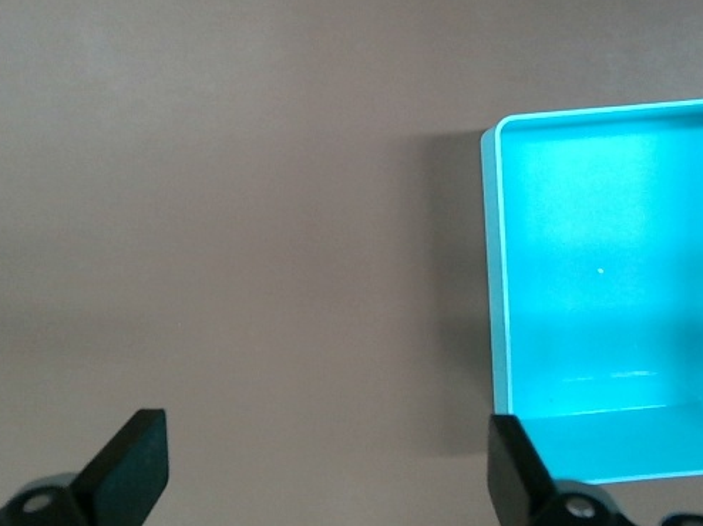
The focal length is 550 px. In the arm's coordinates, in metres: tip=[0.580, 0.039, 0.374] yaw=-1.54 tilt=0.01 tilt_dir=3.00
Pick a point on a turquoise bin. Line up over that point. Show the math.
Turquoise bin: pixel (500, 277)
Where the gripper would land: (355, 234)
Offset right in the image ≈ 0.122 m
Offset up in the image ≈ -0.026 m
Image right, in the arm's axes = (cos(yaw), sin(yaw)) = (cos(-1.54), sin(-1.54)) = (0.031, -1.000)
Image up, in the arm's axes = (-sin(yaw), cos(yaw)) = (1.000, 0.031)
Move = offset right × image right + offset up × image up = 0.122 × (0.031, -1.000) + (-0.026) × (1.000, 0.031) = (-0.022, -0.123) m
New position = tip + move = (0.580, 0.039) + (-0.022, -0.123) = (0.558, -0.084) m
Distance to move = √((-0.022)² + (-0.123)²) = 0.125 m
Lined up already (within 0.02 m)? 0.125 ≥ 0.02, so no
